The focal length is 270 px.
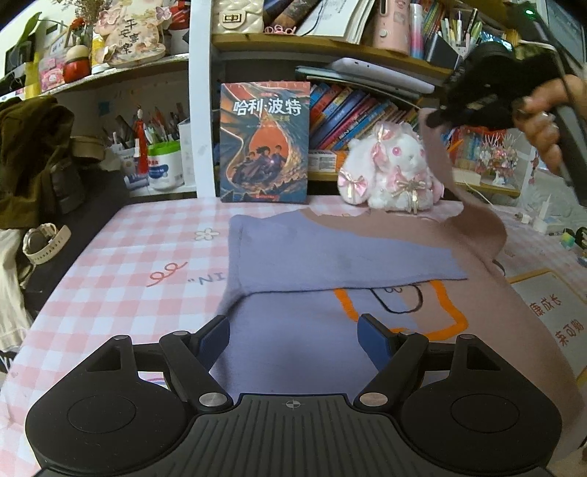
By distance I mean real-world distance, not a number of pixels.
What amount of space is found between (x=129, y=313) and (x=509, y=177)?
0.987 m

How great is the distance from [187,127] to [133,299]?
0.393 metres

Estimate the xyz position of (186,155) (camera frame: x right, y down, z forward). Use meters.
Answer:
(-0.232, -0.211, 0.536)

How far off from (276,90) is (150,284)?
38.2 cm

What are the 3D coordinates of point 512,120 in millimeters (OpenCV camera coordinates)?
(204, -124, 173)

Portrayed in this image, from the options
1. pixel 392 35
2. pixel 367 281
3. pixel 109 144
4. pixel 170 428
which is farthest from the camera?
pixel 109 144

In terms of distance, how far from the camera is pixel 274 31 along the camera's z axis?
0.393m

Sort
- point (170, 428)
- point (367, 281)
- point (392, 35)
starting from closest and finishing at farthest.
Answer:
point (170, 428)
point (367, 281)
point (392, 35)

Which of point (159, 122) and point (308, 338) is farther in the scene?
point (159, 122)

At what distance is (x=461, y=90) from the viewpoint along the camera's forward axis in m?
0.176

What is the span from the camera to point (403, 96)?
1.640 feet

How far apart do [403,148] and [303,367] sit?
1.386ft

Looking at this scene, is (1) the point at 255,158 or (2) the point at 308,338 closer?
(2) the point at 308,338

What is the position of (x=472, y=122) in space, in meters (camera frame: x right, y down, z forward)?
(0.172, -0.126, 0.203)

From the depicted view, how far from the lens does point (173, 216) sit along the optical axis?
1.471ft

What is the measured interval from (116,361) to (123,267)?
0.295 m

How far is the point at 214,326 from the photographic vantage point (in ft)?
0.386

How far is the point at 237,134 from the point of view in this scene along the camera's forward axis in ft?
1.503

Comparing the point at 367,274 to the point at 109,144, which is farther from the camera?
the point at 109,144

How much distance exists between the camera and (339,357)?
217 millimetres

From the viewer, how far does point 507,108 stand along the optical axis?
6.55 inches

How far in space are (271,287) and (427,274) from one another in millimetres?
193

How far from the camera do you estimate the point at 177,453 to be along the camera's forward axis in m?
0.040
